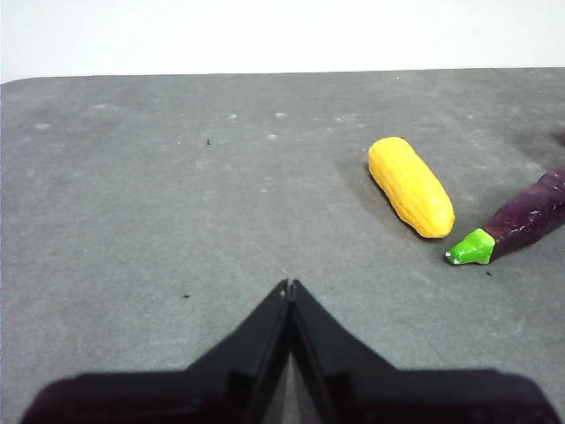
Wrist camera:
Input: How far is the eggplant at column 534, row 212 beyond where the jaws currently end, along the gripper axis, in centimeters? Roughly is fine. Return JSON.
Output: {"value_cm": 18}
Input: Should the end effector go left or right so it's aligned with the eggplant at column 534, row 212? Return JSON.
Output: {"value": "right"}
